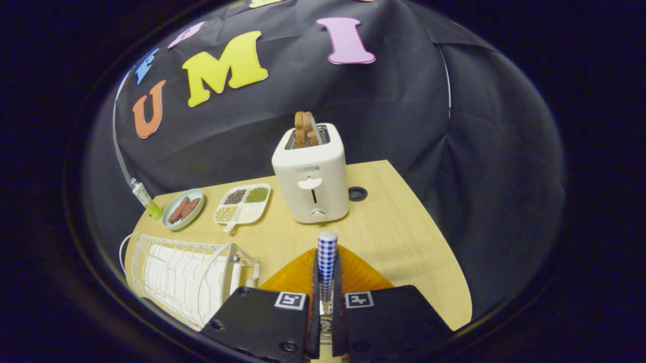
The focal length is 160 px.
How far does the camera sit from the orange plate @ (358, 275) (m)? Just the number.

0.09

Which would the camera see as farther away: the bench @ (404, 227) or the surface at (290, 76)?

surface at (290, 76)

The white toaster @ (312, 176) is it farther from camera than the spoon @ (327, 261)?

Yes.

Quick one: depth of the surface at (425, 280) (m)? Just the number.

0.18

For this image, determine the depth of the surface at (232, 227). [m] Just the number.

0.31

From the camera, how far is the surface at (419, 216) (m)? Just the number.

0.29

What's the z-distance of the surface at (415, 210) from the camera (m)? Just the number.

0.30

